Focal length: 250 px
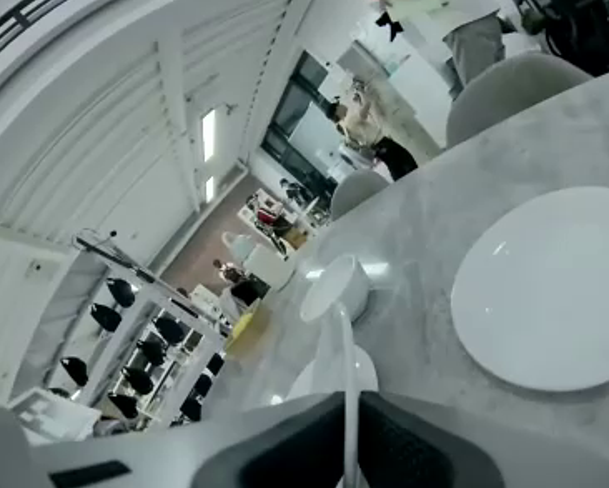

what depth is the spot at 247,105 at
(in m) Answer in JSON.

{"estimate_m": 4.49}

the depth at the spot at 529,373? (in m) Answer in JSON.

{"estimate_m": 0.09}

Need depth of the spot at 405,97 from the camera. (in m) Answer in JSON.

{"estimate_m": 2.47}

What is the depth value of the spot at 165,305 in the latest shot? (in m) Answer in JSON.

{"estimate_m": 1.20}

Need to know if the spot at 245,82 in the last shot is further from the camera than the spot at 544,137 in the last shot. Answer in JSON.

{"estimate": true}

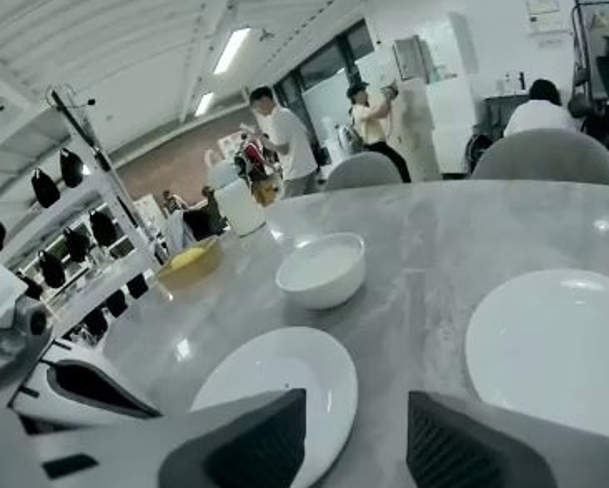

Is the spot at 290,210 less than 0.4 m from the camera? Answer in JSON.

{"estimate": false}

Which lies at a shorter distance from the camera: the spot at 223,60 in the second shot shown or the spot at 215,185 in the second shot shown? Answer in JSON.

{"estimate": "spot at 215,185 in the second shot shown"}

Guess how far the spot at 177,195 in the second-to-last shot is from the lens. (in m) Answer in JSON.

{"estimate_m": 4.81}

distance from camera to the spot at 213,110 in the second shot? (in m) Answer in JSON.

{"estimate_m": 5.14}

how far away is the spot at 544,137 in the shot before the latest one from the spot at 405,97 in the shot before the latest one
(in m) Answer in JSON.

{"estimate_m": 2.86}

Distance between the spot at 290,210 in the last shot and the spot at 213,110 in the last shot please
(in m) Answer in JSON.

{"estimate_m": 5.59}

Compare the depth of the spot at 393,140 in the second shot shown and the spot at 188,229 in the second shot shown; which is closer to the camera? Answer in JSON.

{"estimate": "spot at 188,229 in the second shot shown"}

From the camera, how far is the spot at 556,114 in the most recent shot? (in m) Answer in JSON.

{"estimate_m": 1.07}

